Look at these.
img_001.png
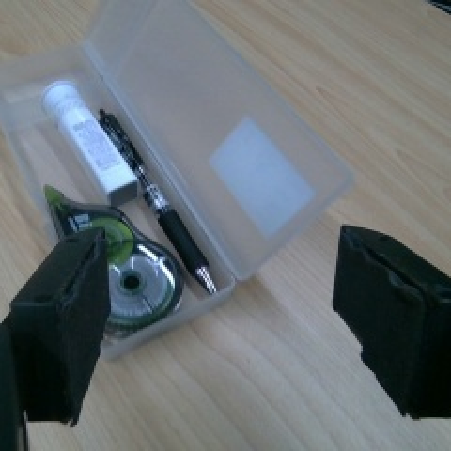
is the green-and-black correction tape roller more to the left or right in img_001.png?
left

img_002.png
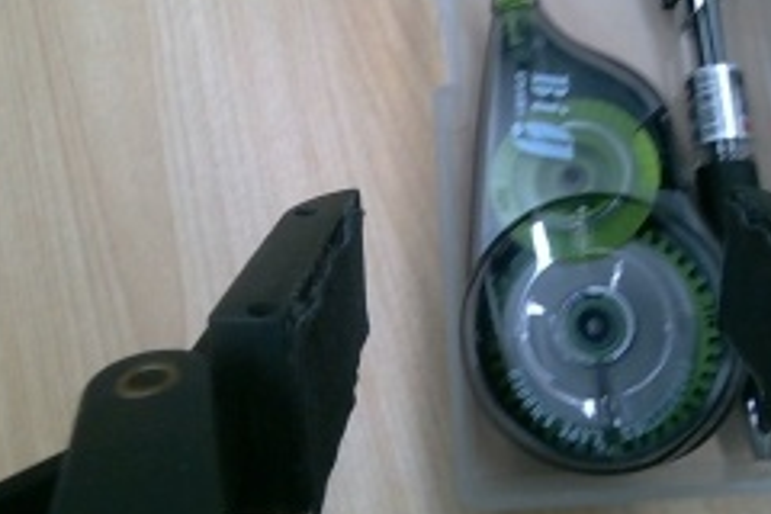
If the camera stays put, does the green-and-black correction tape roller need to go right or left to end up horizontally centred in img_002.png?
left

